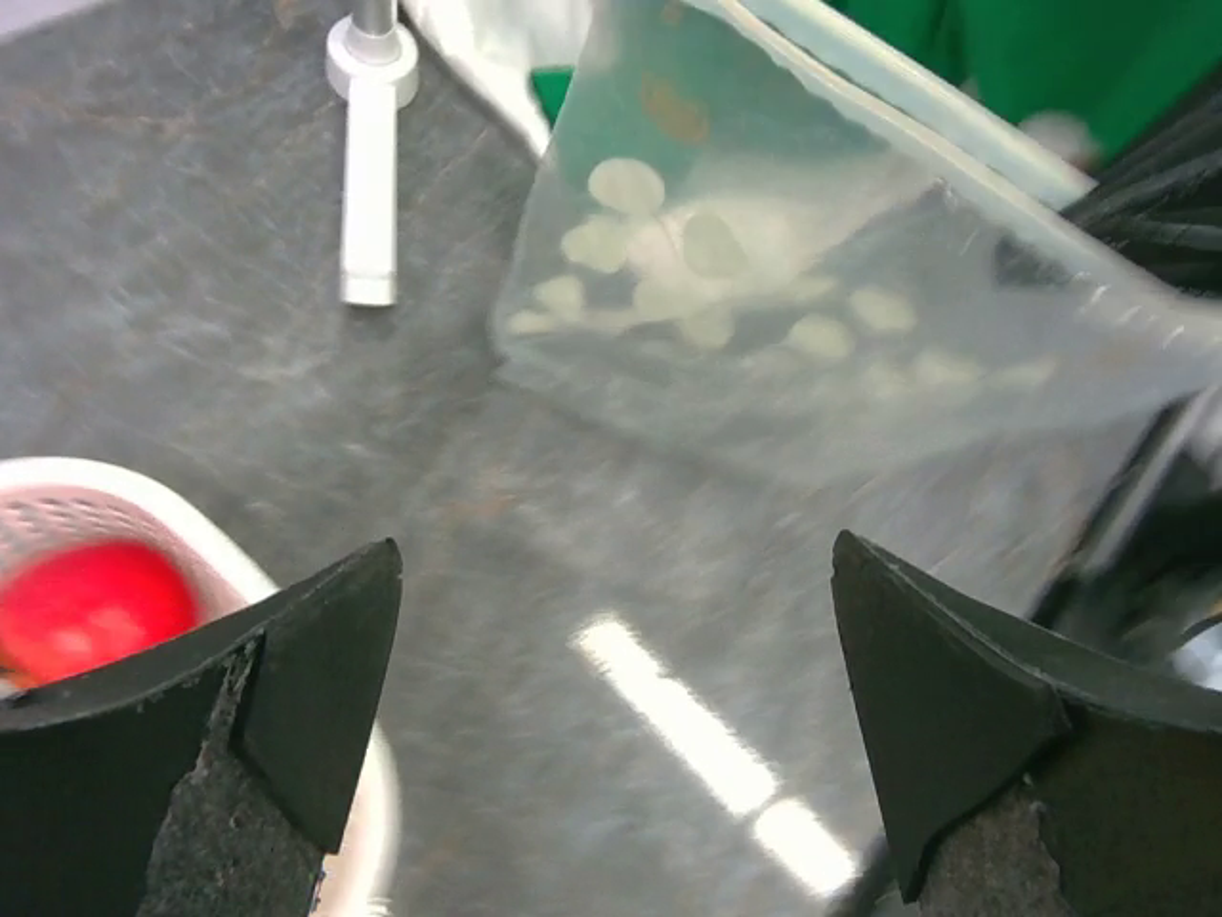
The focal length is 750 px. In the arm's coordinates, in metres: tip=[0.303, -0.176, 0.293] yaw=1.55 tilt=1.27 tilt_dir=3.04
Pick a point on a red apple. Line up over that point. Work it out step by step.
Red apple: pixel (86, 606)
Going straight down, the gripper lands at: (481, 681)
Offset right in the picture: about -0.165 m
Offset up in the picture: about 0.017 m
Picture right, in the arm's axes = (cos(yaw), sin(yaw)) = (cos(1.55), sin(1.55)) = (0.021, 1.000)
Picture up, in the arm's axes = (-sin(yaw), cos(yaw)) = (-1.000, 0.021)
Move = offset right * picture right + offset up * picture up = -0.165 * (0.021, 1.000) + 0.017 * (-1.000, 0.021) = (-0.020, -0.165) m
Goal = tip + move = (0.303, -0.176) + (-0.020, -0.165) = (0.283, -0.341) m
Length of the move = sqrt((-0.020)^2 + (-0.165)^2) = 0.166 m
Lined up already (within 0.02 m)? 0.166 >= 0.02, so no
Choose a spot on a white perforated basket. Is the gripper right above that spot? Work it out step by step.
White perforated basket: pixel (58, 501)
Going straight down, the gripper lands at: (481, 681)
Offset right in the picture: about -0.183 m
Offset up in the picture: about 0.057 m
Picture right, in the arm's axes = (cos(yaw), sin(yaw)) = (cos(1.55), sin(1.55)) = (0.021, 1.000)
Picture up, in the arm's axes = (-sin(yaw), cos(yaw)) = (-1.000, 0.021)
Move = offset right * picture right + offset up * picture up = -0.183 * (0.021, 1.000) + 0.057 * (-1.000, 0.021) = (-0.061, -0.182) m
Goal = tip + move = (0.303, -0.176) + (-0.061, -0.182) = (0.242, -0.358) m
Length of the move = sqrt((-0.061)^2 + (-0.182)^2) = 0.192 m
Lined up (within 0.02 m)? 0.192 >= 0.02, so no
